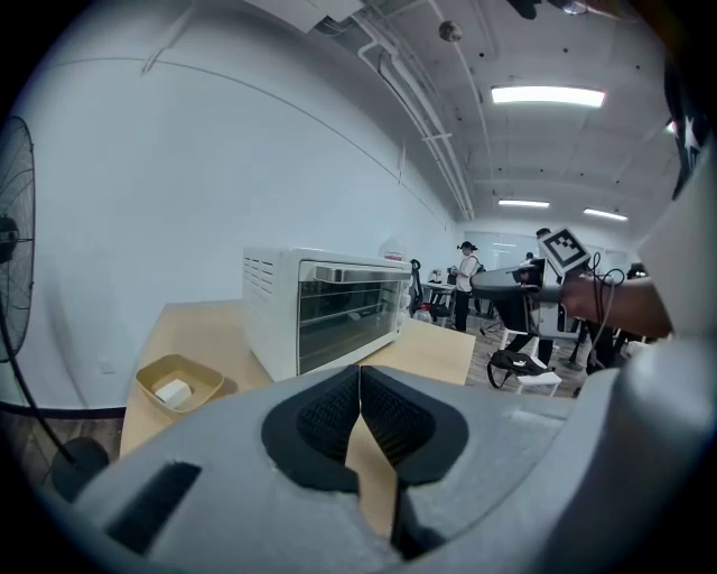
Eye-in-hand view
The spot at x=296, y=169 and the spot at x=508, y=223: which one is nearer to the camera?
The spot at x=296, y=169

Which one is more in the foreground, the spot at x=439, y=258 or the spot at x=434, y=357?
The spot at x=434, y=357

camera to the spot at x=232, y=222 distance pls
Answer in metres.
0.81 meters

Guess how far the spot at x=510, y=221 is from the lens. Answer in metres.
3.80 meters

